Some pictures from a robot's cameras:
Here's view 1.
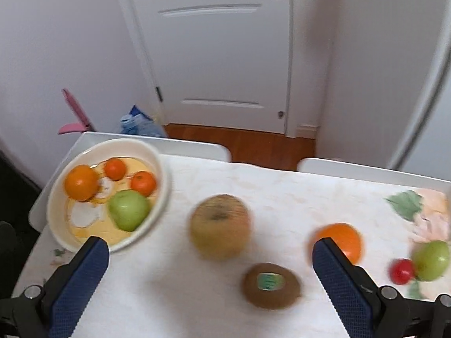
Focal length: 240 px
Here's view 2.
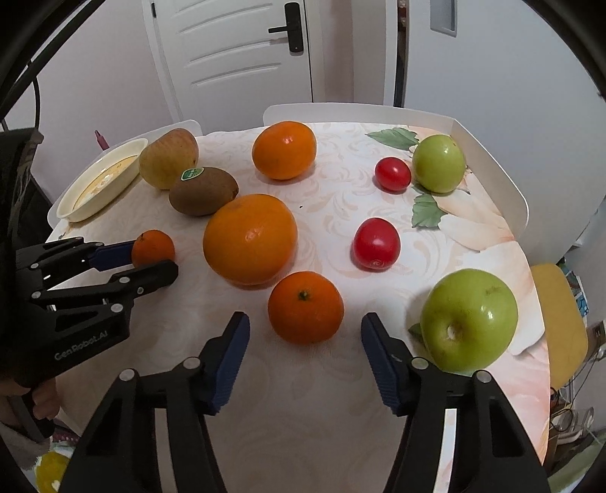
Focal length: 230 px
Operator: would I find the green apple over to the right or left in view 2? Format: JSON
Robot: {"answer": "right"}
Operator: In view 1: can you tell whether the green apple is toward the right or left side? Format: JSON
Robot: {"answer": "left"}
